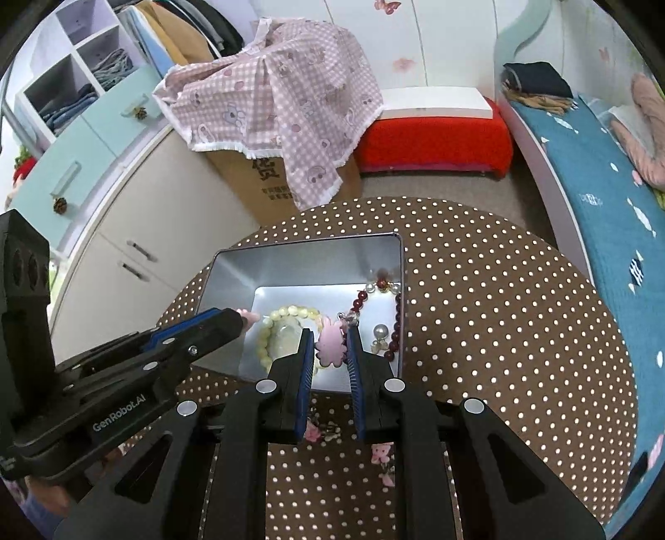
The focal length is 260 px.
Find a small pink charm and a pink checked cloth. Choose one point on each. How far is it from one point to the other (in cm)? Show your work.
Small pink charm: at (331, 347), depth ≈ 12.2 cm
Pink checked cloth: at (299, 96), depth ≈ 60.4 cm
Difference in the image plane ≈ 55.9 cm
Depth difference = 60.4 − 12.2 = 48.2 cm
Total distance = √(difference in the image plane² + depth difference²) = √(55.9² + 48.2²) = 73.8 cm
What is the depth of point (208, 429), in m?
0.062
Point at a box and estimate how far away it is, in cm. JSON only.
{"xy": [257, 182], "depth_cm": 96.3}
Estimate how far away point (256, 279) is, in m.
0.231
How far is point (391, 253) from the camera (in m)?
0.167
